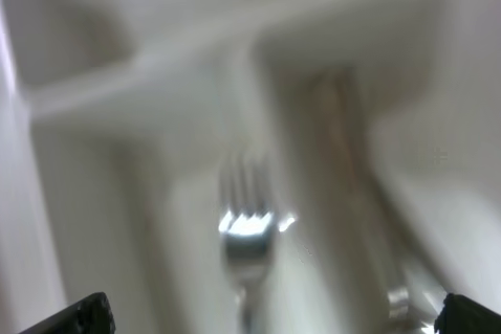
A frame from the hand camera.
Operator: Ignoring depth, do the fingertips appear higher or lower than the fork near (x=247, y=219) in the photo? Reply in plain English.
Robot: In the photo, the fingertips appear lower than the fork near (x=247, y=219).
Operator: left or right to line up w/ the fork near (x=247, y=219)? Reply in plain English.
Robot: Relative to the end effector, the fork near (x=247, y=219) falls on the left.
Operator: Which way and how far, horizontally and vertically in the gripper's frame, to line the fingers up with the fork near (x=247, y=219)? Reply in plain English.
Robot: The alignment correction needed for the fork near (x=247, y=219) in gripper coordinates is 16 mm left and 22 mm down.
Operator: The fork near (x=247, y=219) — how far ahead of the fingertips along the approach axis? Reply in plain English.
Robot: The forward distance from the fingertips along the approach axis to the fork near (x=247, y=219) is 90 mm.
